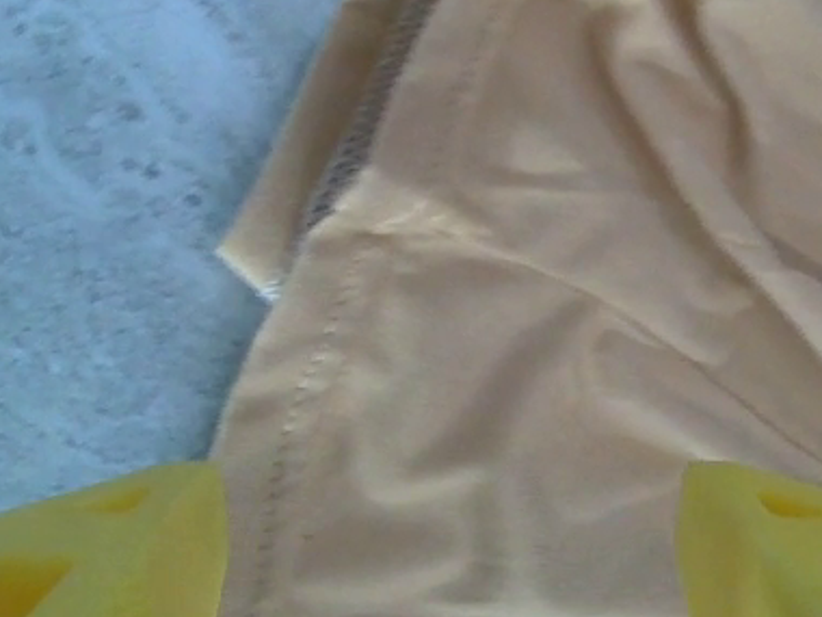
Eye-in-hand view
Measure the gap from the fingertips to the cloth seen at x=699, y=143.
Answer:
Roughly 11.2 centimeters.
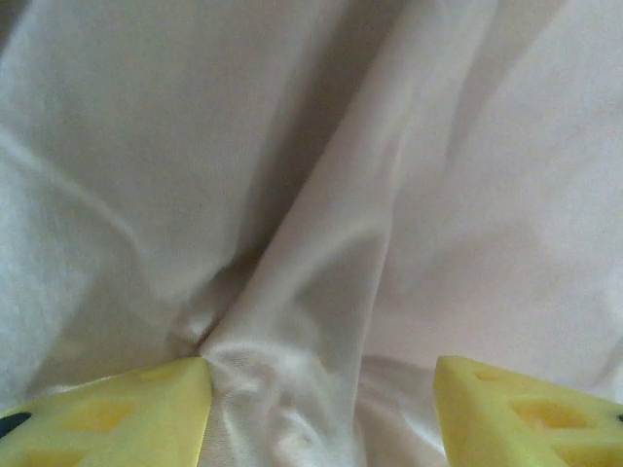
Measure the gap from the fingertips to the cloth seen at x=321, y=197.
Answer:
Roughly 4.4 centimeters.
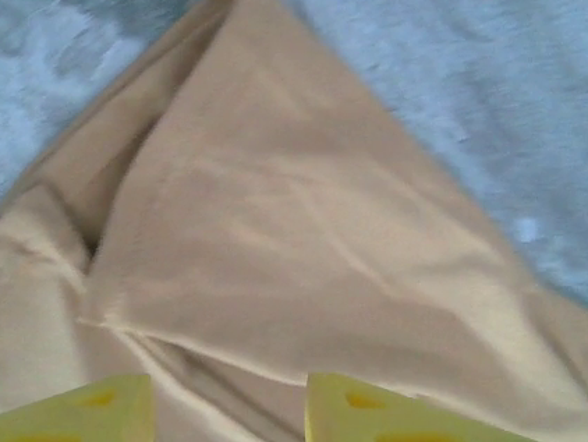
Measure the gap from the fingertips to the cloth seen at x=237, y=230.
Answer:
Roughly 10.7 centimeters.
